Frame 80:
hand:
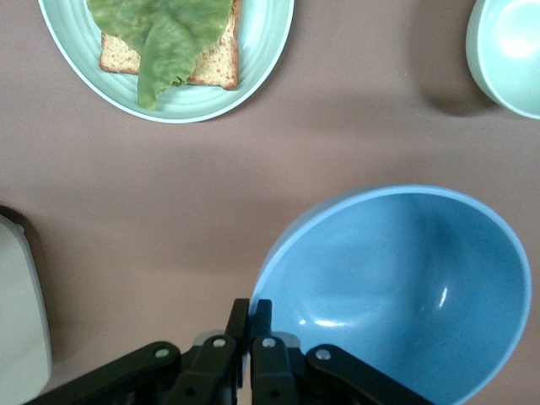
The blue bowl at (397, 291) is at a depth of 7.5 inches.
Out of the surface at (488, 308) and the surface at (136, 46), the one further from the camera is the surface at (136, 46).
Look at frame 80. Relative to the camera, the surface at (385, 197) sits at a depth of 6.5 inches.
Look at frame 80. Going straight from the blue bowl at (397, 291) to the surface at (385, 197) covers 2.5 inches.
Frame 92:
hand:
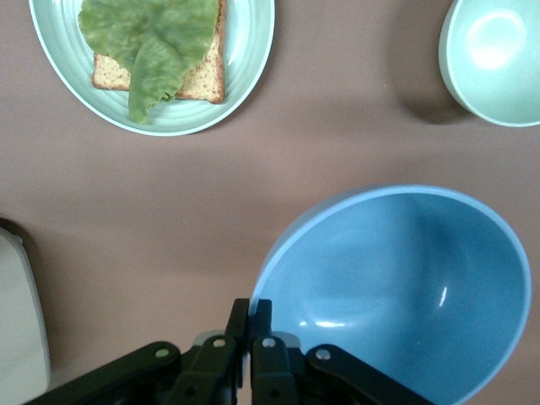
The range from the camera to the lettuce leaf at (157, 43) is 10.2 inches.
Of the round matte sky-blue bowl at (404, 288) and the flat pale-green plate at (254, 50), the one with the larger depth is the flat pale-green plate.
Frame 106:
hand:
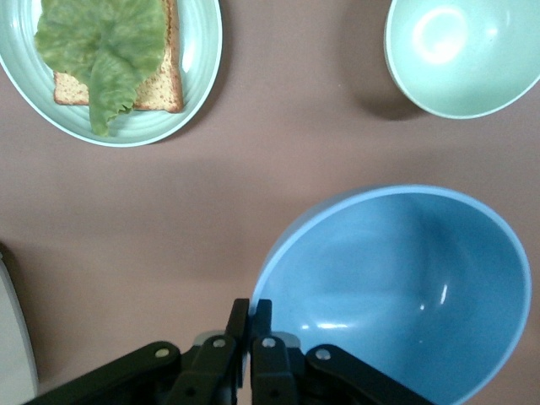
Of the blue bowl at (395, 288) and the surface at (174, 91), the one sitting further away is the surface at (174, 91).
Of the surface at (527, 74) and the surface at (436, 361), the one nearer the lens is the surface at (436, 361).
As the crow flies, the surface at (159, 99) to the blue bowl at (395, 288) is 9.8 inches.
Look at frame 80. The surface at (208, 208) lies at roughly 13.4 inches from the camera.
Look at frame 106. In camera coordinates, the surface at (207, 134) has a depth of 12.9 inches.
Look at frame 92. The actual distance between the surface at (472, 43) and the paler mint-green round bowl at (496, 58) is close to 1.0 inches.
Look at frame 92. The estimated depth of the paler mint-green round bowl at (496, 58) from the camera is 11.4 inches.
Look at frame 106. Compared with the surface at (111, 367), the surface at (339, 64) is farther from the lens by 8.0 inches.
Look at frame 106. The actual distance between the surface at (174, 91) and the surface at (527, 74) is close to 11.6 inches.
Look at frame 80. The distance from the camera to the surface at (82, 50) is 10.8 inches.
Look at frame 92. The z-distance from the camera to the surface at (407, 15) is 11.2 inches.
